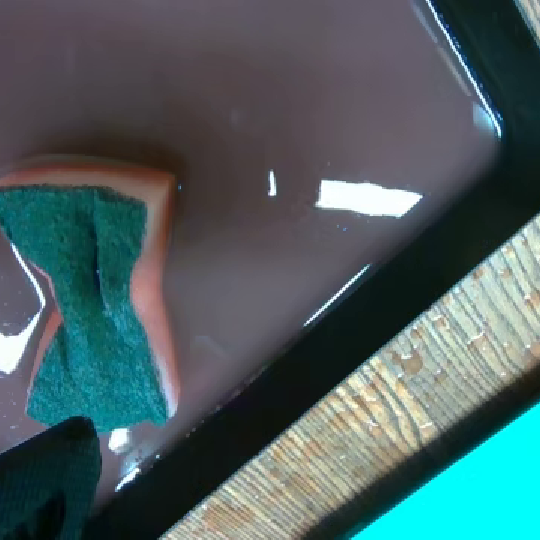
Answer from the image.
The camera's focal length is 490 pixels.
How far am I from the maroon tray at pixel <303, 122>, measured at the fingertips in cm? Roughly is fine. Answer in JSON.
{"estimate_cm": 12}
What's the approach-axis offset to the sponge at pixel <95, 300> from the fingertips in cm? Roughly is fine. Answer in JSON.
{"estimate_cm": 7}
How far should you strafe to line up with the sponge at pixel <95, 300> in cm? Roughly is fine. Answer in JSON. Positive means left.
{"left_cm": 8}
